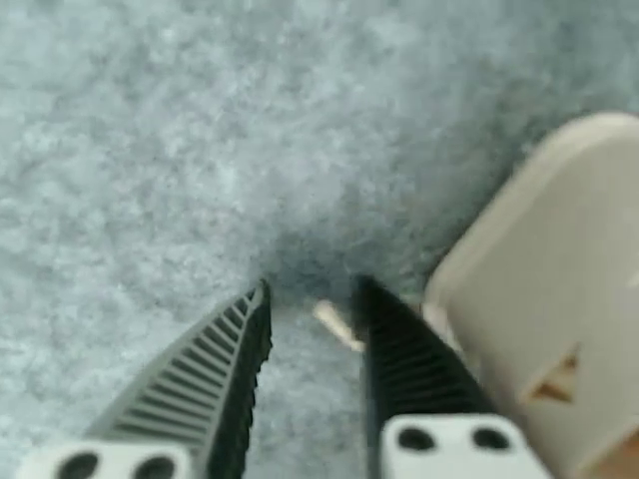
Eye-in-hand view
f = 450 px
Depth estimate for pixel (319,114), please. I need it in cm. 9.8cm
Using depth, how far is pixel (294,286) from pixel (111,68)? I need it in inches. 2.5in
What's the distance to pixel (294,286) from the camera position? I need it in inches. 4.5in
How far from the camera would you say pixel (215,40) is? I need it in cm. 9.3cm
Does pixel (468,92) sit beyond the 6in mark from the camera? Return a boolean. false
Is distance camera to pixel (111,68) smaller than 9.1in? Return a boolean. true
